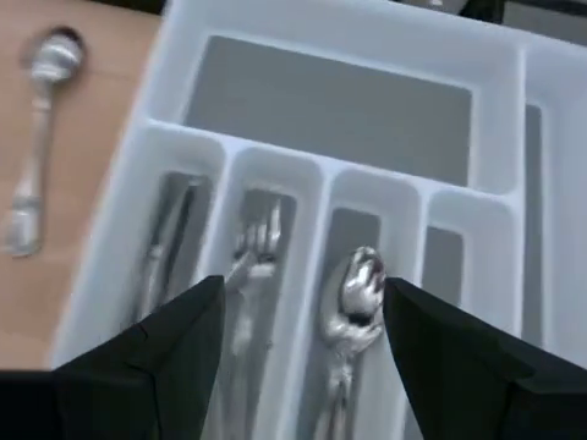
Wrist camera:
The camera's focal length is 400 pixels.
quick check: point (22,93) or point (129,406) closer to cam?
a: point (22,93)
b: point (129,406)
b
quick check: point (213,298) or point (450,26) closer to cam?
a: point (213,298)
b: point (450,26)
a
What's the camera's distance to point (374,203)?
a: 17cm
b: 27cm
b
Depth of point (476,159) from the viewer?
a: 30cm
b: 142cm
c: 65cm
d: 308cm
a
